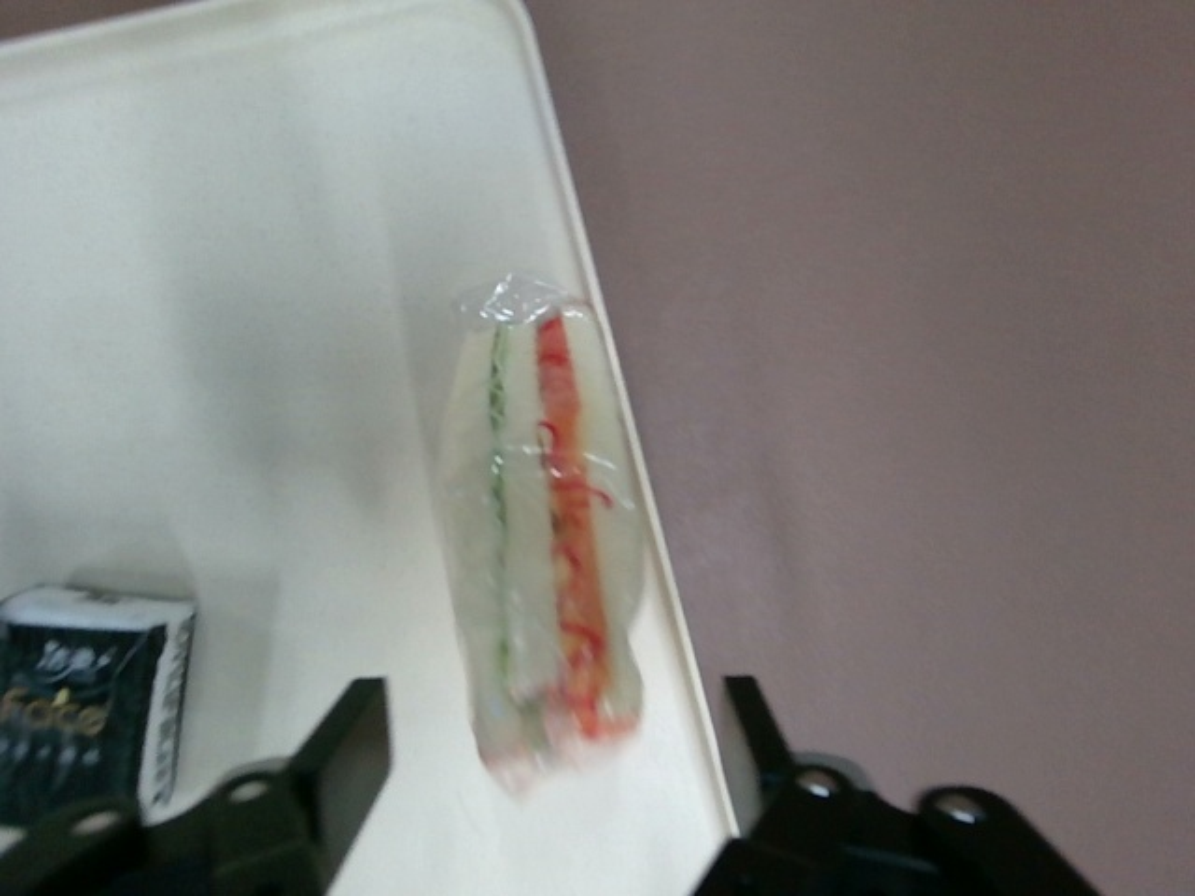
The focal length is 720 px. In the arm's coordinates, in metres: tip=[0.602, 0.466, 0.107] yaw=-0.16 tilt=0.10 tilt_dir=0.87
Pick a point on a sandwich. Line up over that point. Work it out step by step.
Sandwich: pixel (542, 542)
Spot straight below the gripper: (562, 654)
Error right in the picture ≈ -0.004 m
Error up in the picture ≈ 0.028 m
Picture right, in the arm's axes = (cos(yaw), sin(yaw)) = (cos(-0.16), sin(-0.16)) = (0.987, -0.159)
Picture up, in the arm's axes = (-sin(yaw), cos(yaw)) = (0.159, 0.987)
Move = error right · picture right + error up · picture up = -0.004 · (0.987, -0.159) + 0.028 · (0.159, 0.987) = (0.001, 0.028) m
Goal = tip + move = (0.602, 0.466) + (0.001, 0.028) = (0.603, 0.494) m
Distance to move = √(0.001² + 0.028²) = 0.028 m
Lined up already (within 0.02 m)? 0.028 ≥ 0.02, so no
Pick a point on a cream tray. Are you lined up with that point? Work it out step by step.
Cream tray: pixel (245, 280)
Spot straight below the gripper: (562, 654)
Error right in the picture ≈ -0.109 m
Error up in the picture ≈ 0.110 m
Picture right, in the arm's axes = (cos(yaw), sin(yaw)) = (cos(-0.16), sin(-0.16)) = (0.987, -0.159)
Picture up, in the arm's axes = (-sin(yaw), cos(yaw)) = (0.159, 0.987)
Move = error right · picture right + error up · picture up = -0.109 · (0.987, -0.159) + 0.110 · (0.159, 0.987) = (-0.090, 0.126) m
Goal = tip + move = (0.602, 0.466) + (-0.090, 0.126) = (0.512, 0.592) m
Distance to move = √((-0.090)² + 0.126²) = 0.155 m
Lined up (within 0.02 m)? 0.155 ≥ 0.02, so no
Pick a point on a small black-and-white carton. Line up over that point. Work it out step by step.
Small black-and-white carton: pixel (94, 700)
Spot straight below the gripper: (562, 654)
Error right in the picture ≈ -0.149 m
Error up in the picture ≈ -0.026 m
Picture right, in the arm's axes = (cos(yaw), sin(yaw)) = (cos(-0.16), sin(-0.16)) = (0.987, -0.159)
Picture up, in the arm's axes = (-sin(yaw), cos(yaw)) = (0.159, 0.987)
Move = error right · picture right + error up · picture up = -0.149 · (0.987, -0.159) + (-0.026) · (0.159, 0.987) = (-0.151, -0.002) m
Goal = tip + move = (0.602, 0.466) + (-0.151, -0.002) = (0.451, 0.464) m
Distance to move = √((-0.151)² + (-0.002)²) = 0.151 m
Lined up already (within 0.02 m)? 0.151 ≥ 0.02, so no
